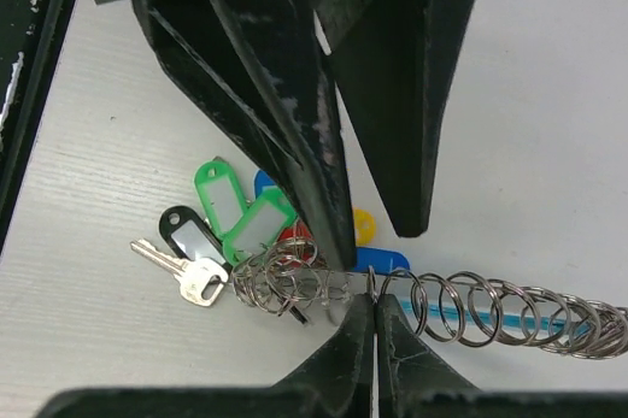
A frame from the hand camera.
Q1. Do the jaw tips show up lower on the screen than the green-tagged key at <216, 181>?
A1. yes

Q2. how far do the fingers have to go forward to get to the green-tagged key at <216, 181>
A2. around 11.1 centimetres

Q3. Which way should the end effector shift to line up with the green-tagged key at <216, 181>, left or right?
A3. left

